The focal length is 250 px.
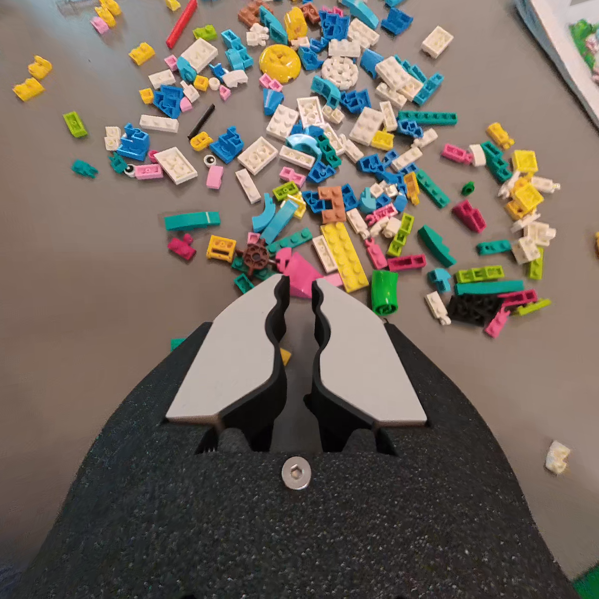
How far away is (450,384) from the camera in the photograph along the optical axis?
72mm

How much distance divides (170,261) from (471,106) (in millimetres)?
258

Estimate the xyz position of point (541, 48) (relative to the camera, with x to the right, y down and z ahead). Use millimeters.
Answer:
(208, -215, 216)

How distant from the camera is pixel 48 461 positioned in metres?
0.137

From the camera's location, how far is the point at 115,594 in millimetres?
36

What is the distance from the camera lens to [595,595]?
137mm

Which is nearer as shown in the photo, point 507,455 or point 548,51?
point 507,455

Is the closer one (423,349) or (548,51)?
(423,349)

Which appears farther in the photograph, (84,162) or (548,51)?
(548,51)

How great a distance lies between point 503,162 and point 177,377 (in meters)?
0.251

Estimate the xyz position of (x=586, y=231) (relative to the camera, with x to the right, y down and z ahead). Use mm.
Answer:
(214, -51, 188)

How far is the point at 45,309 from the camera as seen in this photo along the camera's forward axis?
150 millimetres

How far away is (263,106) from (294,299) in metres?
0.146

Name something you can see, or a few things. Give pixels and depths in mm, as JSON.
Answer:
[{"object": "grey table", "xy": [81, 259], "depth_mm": 157}, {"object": "booklet", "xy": [570, 48], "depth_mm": 209}, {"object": "green cylinder", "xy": [384, 293], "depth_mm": 153}, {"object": "yellow plate", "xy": [345, 256], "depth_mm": 167}]

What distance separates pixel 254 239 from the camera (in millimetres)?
167

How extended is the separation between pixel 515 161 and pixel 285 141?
0.173m

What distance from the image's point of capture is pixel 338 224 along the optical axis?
0.168 metres

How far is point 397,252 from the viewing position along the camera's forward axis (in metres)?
0.171
